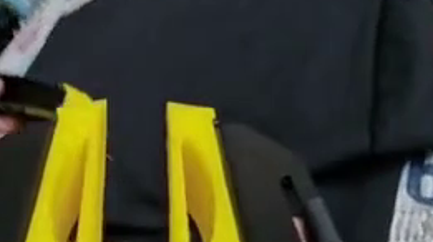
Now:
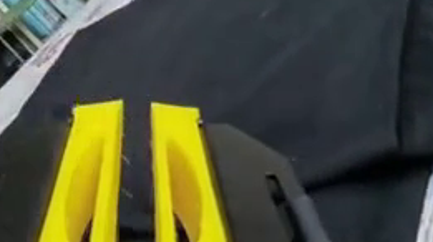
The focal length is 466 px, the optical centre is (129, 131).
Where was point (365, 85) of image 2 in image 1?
[340, 82]
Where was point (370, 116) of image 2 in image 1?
[344, 113]
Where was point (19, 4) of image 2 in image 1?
out of view
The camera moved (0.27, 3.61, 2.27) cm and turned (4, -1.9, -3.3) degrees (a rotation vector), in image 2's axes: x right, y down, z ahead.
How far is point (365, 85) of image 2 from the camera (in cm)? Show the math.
Match in image 1: (340, 82)
Lens distortion: too large to triangulate
Depth by eye ≈ 39.4 cm
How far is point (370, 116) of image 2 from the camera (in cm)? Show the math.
Match in image 1: (344, 113)
Lens distortion: too large to triangulate
Depth by eye ≈ 36.5 cm
